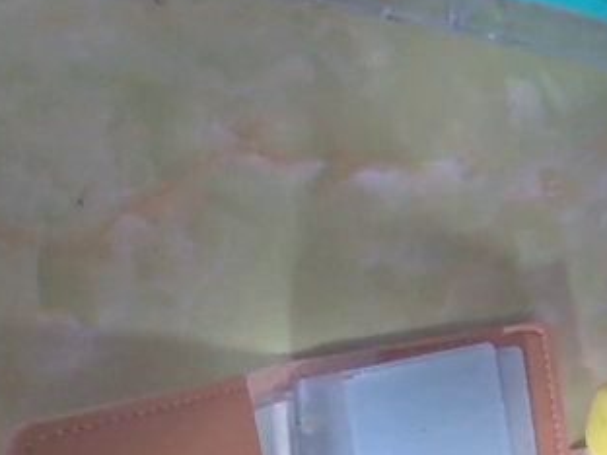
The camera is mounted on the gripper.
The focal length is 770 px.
I want to know how far the spot at pixel x=244, y=133 is from the spot at pixel x=602, y=88. Measure in m.
Answer: 0.126
Tell me how far into the scene the spot at pixel x=57, y=35 sits, measured from the camera. Measure in m.
Answer: 0.188
How much distance separates the camera from the spot at pixel x=216, y=370 in m?
Answer: 0.190
Based on this photo, what's the distance between the spot at pixel x=57, y=35 and the spot at pixel x=43, y=358 in m?
Answer: 0.074
What is the Euclidean distance between the spot at pixel x=417, y=300 and the spot at pixel x=216, y=370 in m?
Answer: 0.059
Estimate depth: the spot at pixel x=78, y=224. Measure in m.
Answer: 0.184
